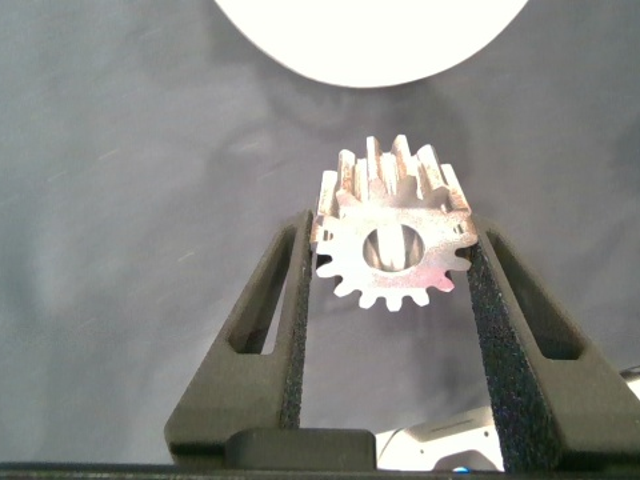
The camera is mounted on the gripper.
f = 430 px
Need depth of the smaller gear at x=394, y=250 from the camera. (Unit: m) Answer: About 0.115 metres from the camera.
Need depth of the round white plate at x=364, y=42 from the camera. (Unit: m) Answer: About 0.174 metres from the camera.
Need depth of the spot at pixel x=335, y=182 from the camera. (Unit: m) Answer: About 0.116 metres from the camera.
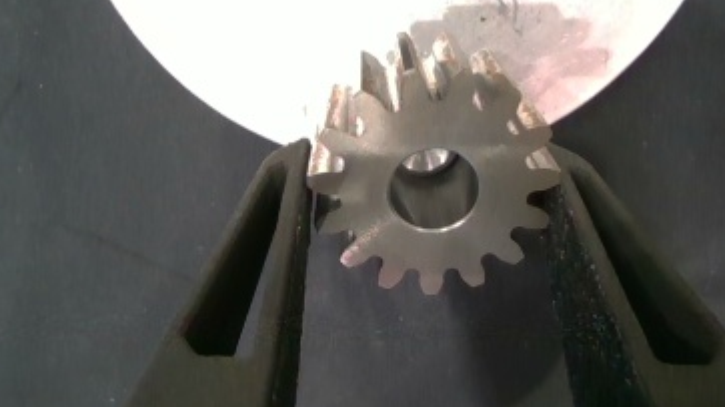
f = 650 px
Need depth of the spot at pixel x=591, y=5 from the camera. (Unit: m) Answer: About 0.140 metres from the camera.
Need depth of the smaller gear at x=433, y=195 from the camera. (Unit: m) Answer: About 0.119 metres from the camera.
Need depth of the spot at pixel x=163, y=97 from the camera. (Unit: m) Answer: About 0.158 metres from the camera.
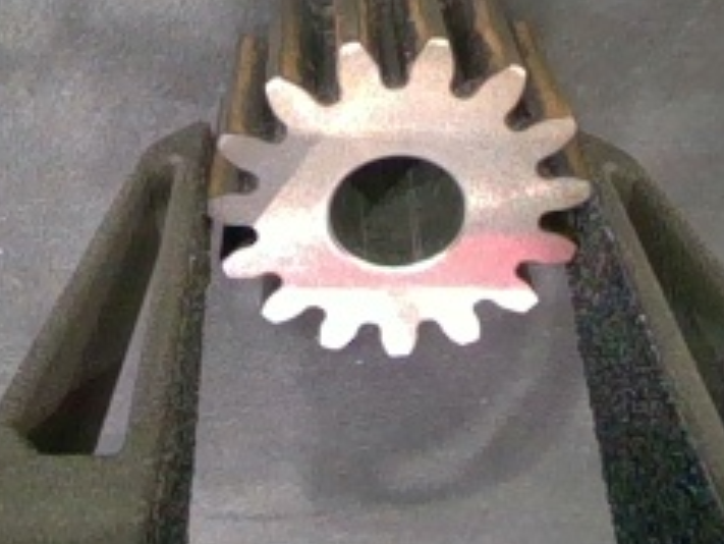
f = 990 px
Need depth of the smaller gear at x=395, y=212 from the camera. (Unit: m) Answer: About 0.119 metres from the camera.
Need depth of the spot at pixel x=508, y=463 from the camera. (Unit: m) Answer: About 0.177 metres from the camera.
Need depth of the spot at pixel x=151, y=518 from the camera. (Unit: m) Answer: About 0.072 metres from the camera.
